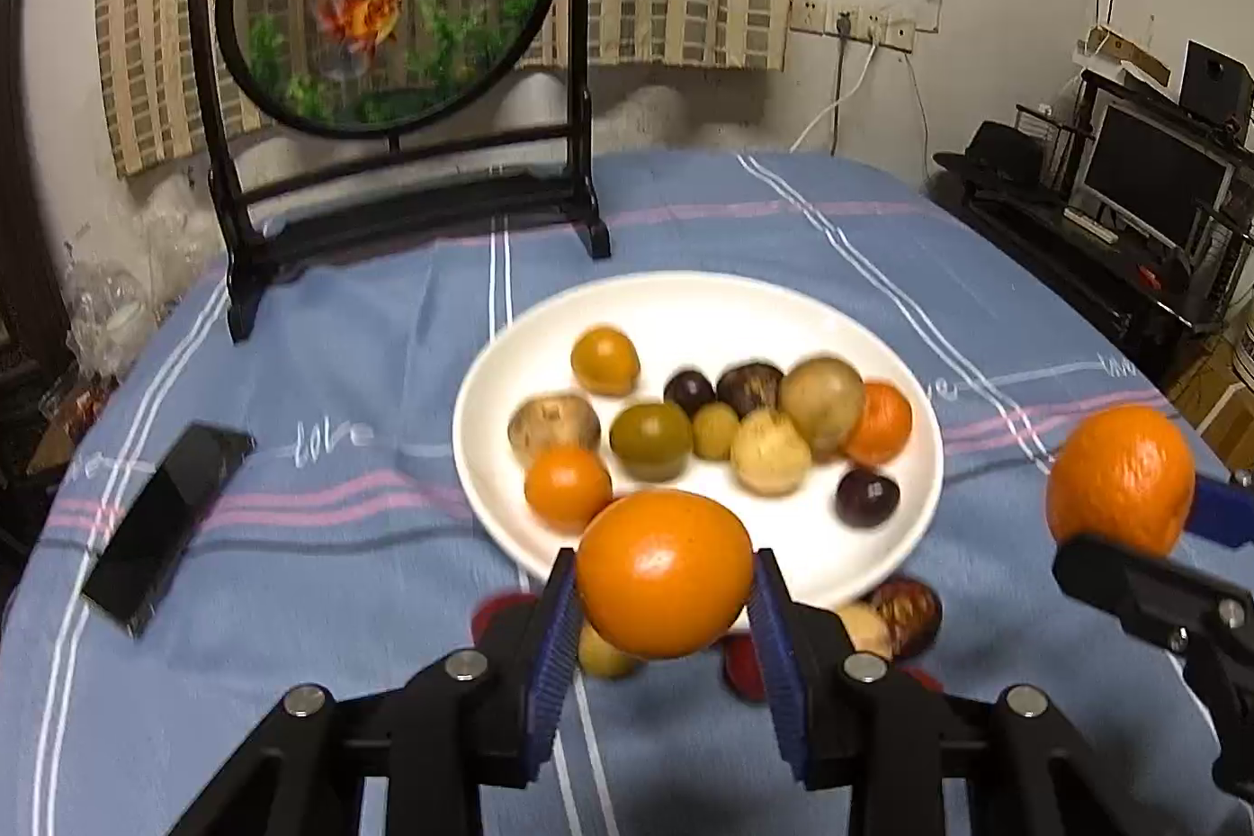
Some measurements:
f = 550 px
nearer of the orange-yellow fruit located at column 665, row 562 and the white plate	the orange-yellow fruit
the orange-yellow fruit located at column 665, row 562 width (real)	1.4 in
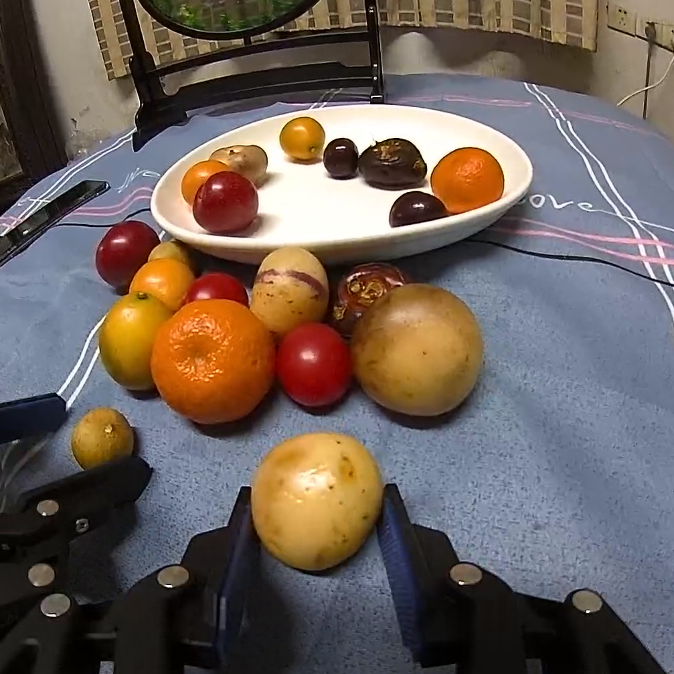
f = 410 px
nearer of the pale yellow fruit located at column 317, row 487 and the white plate	the pale yellow fruit
the pale yellow fruit located at column 317, row 487 width (real)	1.3 in
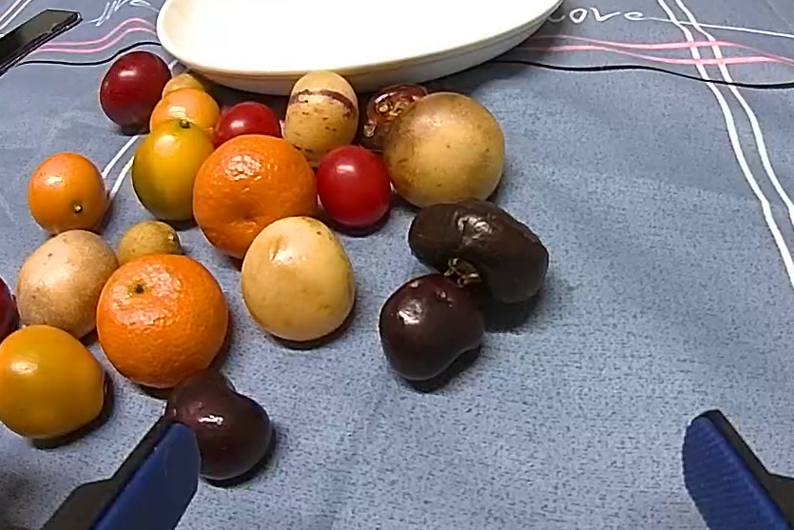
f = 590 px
nearer of the red fruit located at column 135, row 79 and the dark purple round fruit located at column 431, row 320	the dark purple round fruit
the dark purple round fruit located at column 431, row 320 width (real)	1.2 in
